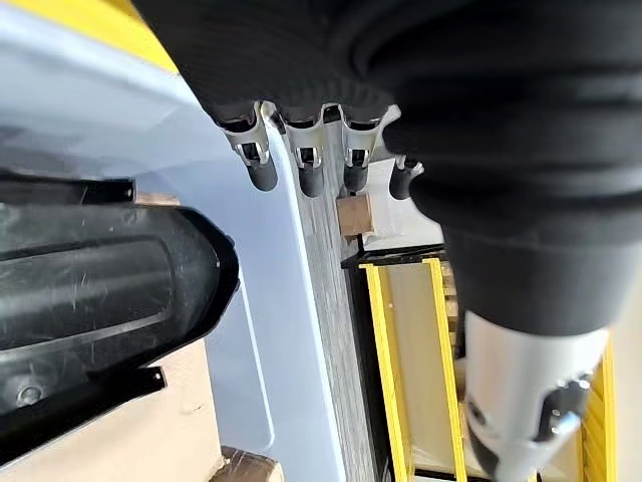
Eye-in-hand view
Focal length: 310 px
Estimate depth: the spot at pixel (x=322, y=394).
I'd estimate 39.3 cm.
The spot at pixel (x=199, y=91) — depth?
Close to 8.7 cm.
Judging from the image, how far is the spot at pixel (x=276, y=359) from the spot at pixel (x=471, y=200)?
Best guess: 37.4 cm.
Checking: how far is the spot at pixel (x=135, y=338) from my camera right now?
Close to 23.6 cm.
Range to the spot at pixel (x=320, y=136)?
I'd estimate 15.0 cm.
As seen in the photo, which lies farther from the camera: the spot at pixel (x=276, y=359) or the spot at pixel (x=14, y=26)?
I'd go with the spot at pixel (x=276, y=359).
